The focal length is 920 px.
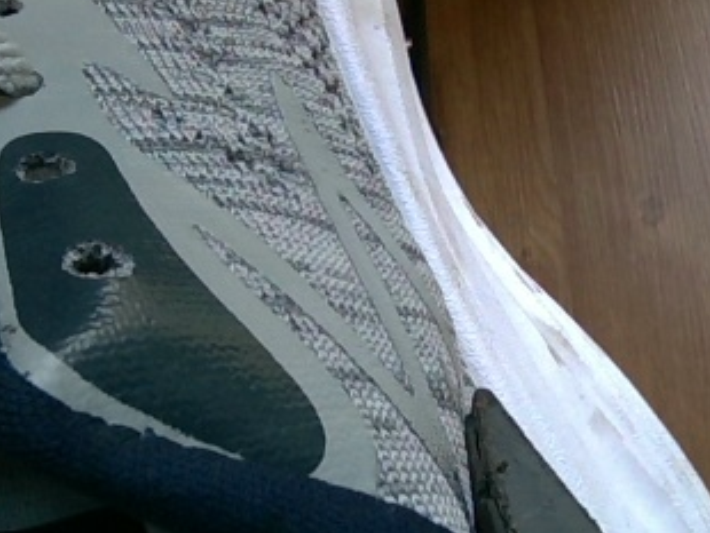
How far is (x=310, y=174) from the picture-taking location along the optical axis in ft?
0.308

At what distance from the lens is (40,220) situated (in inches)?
2.99

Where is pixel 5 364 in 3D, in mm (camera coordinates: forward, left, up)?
(66, 25, -7)

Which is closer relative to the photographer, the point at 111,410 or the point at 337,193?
the point at 111,410

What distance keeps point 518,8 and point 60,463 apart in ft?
1.947

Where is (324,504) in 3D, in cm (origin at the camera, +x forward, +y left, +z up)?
(6.5, 0.2, -1.7)

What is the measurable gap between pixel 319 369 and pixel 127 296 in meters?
0.016

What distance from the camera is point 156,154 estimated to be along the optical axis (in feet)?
0.276

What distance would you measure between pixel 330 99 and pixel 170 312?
45mm

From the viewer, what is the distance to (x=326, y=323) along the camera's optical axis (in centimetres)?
7.9

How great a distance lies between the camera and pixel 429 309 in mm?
92

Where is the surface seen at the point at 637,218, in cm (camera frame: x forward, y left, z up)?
(54.2, -17.0, 2.9)

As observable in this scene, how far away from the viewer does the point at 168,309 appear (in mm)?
72

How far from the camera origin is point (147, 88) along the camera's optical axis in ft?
0.294

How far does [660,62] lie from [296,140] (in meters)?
0.523

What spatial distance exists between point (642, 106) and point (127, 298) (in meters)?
0.536

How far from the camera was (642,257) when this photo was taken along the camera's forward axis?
53.5 cm

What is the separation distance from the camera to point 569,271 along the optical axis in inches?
21.51

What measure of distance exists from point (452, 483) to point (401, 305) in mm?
19
